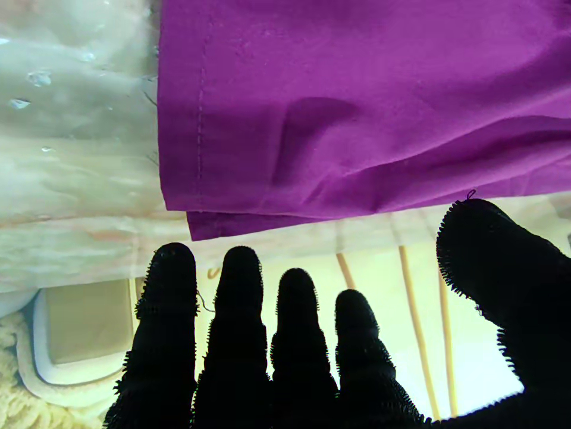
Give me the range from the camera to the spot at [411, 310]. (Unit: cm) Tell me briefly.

The camera sees the spot at [411, 310] at a depth of 45.7 cm.

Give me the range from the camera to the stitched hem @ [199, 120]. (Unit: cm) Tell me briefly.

The camera sees the stitched hem @ [199, 120] at a depth of 12.9 cm.

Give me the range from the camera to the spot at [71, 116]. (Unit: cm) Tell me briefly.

The camera sees the spot at [71, 116] at a depth of 12.8 cm.

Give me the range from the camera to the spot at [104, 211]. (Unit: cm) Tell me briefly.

The camera sees the spot at [104, 211] at a depth of 21.1 cm.

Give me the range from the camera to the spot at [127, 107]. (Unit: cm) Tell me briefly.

The camera sees the spot at [127, 107] at a depth of 12.8 cm.

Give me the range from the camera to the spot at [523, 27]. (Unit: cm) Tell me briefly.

The camera sees the spot at [523, 27] at a depth of 10.9 cm.

